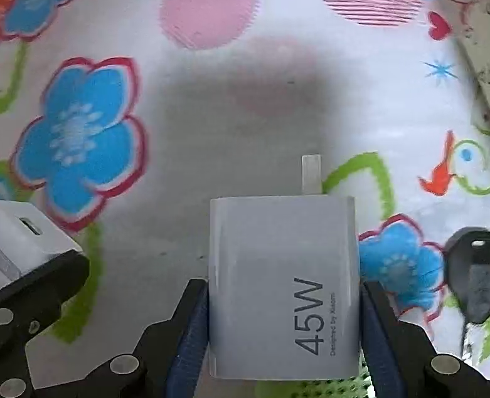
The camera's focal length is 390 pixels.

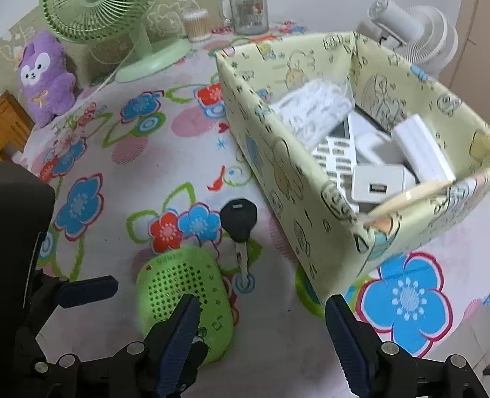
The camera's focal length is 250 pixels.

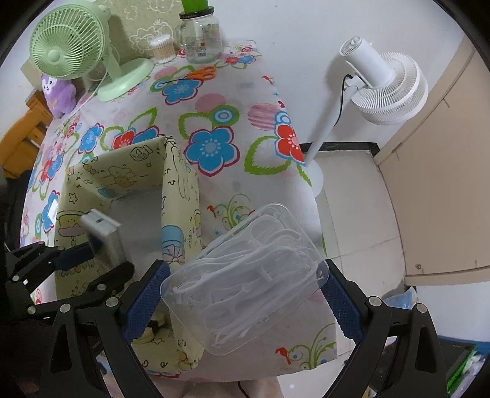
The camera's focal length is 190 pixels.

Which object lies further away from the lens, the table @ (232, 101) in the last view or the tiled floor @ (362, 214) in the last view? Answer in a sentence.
I think the tiled floor.

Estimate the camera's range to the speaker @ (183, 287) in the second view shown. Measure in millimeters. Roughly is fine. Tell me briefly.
Depth: 172 millimetres.

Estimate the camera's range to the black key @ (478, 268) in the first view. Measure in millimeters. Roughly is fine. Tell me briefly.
Approximately 138 millimetres.

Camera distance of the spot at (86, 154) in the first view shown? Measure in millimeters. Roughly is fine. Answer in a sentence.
I'd estimate 182 millimetres.

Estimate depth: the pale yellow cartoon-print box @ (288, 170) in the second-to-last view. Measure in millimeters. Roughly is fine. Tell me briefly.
121 millimetres from the camera.

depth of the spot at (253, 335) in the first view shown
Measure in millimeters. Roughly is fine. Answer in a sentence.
It's roughly 108 millimetres from the lens.

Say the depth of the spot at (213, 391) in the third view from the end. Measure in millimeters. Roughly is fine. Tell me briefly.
151 millimetres from the camera.

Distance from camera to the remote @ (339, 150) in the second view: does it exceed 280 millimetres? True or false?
False.

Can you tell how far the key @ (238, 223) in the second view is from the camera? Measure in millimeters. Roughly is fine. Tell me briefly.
Looks like 199 millimetres.

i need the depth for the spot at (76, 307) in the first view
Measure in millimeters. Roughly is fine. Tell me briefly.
Somewhere near 168 millimetres.

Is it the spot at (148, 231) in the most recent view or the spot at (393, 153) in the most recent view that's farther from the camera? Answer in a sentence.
The spot at (393, 153) in the most recent view is further away.

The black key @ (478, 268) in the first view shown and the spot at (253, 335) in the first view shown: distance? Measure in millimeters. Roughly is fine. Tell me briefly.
Approximately 99 millimetres.

